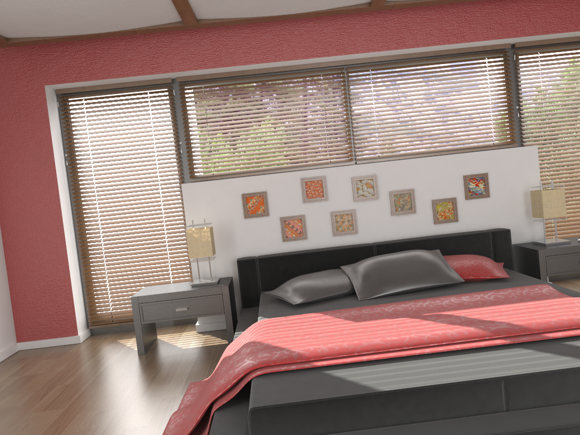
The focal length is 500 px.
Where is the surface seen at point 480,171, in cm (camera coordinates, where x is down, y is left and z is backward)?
(-38, -154, -408)

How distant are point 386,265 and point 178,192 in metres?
1.96

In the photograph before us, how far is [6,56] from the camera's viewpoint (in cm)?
399

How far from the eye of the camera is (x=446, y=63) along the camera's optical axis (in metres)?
4.30

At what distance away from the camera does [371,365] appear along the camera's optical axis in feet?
6.75

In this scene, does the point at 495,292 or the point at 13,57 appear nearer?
the point at 495,292

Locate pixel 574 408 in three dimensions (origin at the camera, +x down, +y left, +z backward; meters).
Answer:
(0.67, -1.00, -1.77)

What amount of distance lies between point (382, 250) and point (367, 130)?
44.1 inches

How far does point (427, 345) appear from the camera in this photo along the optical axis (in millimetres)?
2132

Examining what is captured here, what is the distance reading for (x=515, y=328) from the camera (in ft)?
7.16

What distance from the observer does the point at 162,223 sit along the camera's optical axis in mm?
4343

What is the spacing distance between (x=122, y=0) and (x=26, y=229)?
2.05 metres

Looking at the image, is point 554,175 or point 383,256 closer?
point 383,256

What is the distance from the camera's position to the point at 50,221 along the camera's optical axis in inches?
160

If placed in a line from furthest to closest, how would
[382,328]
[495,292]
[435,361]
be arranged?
[495,292] > [382,328] > [435,361]

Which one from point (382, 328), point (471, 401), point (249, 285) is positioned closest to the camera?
point (471, 401)

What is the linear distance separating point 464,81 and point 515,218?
124cm

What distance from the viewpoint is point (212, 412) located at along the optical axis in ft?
6.78

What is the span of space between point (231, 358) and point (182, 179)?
2.23 m

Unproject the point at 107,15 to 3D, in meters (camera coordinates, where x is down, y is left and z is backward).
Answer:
(-1.33, 1.20, -3.31)

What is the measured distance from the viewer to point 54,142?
13.4 ft

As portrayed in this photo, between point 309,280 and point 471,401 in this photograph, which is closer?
point 471,401

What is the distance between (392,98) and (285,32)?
1.06m
